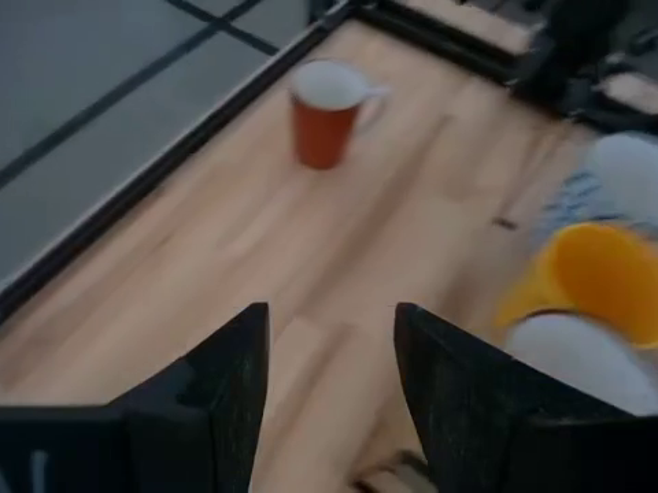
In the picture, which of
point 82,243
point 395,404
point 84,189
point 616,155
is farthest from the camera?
point 84,189

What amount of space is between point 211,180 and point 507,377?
0.565 metres

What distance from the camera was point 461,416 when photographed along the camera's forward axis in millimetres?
76

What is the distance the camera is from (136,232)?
538 mm

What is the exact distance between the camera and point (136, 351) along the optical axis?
1.525ft

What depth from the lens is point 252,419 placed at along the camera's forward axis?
8.4 centimetres

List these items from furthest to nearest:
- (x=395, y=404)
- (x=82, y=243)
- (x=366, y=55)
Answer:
1. (x=366, y=55)
2. (x=82, y=243)
3. (x=395, y=404)

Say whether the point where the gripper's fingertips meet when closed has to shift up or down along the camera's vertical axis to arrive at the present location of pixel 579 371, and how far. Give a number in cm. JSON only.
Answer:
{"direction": "down", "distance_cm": 4.6}

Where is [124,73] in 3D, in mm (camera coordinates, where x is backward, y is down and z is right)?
(-1863, -751, -889)

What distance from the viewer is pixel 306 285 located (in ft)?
1.741

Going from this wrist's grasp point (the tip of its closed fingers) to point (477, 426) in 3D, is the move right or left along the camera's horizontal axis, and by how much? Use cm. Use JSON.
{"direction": "right", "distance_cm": 2.1}

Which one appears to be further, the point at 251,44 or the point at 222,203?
the point at 251,44

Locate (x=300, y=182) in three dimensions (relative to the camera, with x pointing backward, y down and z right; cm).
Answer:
(-60.7, -8.7, -3.9)

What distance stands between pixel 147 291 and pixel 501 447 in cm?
49.6

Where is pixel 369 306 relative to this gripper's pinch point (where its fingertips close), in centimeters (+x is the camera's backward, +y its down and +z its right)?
(-41.7, 5.0, 4.4)

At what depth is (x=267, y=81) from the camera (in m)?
0.695

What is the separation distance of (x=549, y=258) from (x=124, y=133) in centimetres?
174.0

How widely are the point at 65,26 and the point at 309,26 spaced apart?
1.814 m

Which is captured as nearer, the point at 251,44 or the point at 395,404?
the point at 395,404

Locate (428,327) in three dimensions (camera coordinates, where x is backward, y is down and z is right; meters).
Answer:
(-0.091, 0.017, 0.020)

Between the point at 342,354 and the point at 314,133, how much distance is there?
0.273 m

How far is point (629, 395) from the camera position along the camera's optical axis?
236 millimetres

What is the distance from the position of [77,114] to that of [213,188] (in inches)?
58.33

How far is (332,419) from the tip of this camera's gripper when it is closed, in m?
0.382

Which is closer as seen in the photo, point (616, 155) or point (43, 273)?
point (616, 155)

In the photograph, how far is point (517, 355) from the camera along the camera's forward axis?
0.239 m

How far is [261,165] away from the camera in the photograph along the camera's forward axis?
615 mm
